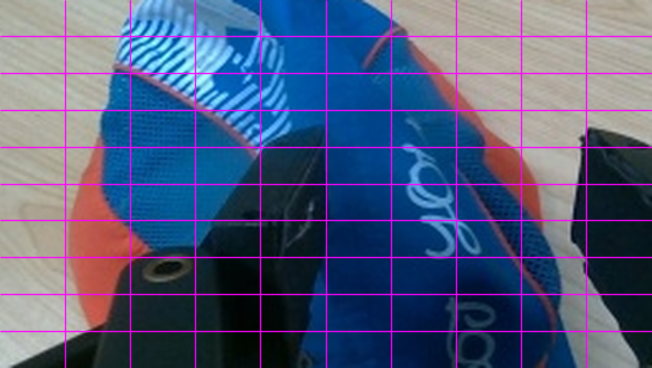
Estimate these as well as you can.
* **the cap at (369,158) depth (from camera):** 11.9 cm
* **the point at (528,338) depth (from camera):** 12.4 cm
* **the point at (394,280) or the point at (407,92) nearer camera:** the point at (394,280)
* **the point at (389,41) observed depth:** 20.6 cm
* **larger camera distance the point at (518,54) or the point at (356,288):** the point at (518,54)
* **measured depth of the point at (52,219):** 24.4 cm
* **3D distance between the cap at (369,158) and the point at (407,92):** 8.1 cm
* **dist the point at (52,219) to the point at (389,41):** 15.6 cm
